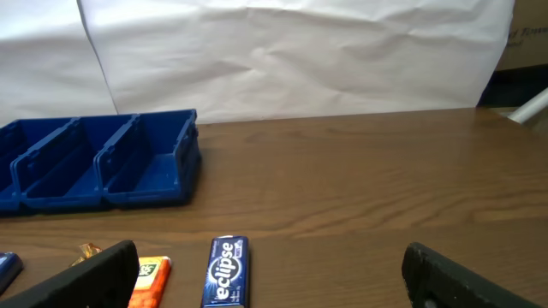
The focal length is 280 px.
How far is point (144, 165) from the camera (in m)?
0.463
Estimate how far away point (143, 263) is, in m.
0.280
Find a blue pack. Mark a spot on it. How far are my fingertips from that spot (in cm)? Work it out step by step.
Where the fingertips would meet: pixel (273, 242), depth ≈ 9.9 cm
Blue pack: pixel (227, 275), depth ≈ 25.7 cm
Forward = object depth − fingertip depth = 25.7 − 9.9 = 15.8 cm
Right of the fingertips ≈ -4.2 cm
Down from the fingertips ≈ 7.8 cm
Total distance = √(forward² + right² + down²) = √(15.8² + (-4.2)² + 7.8²) = 18.1 cm
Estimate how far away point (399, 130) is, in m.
0.558
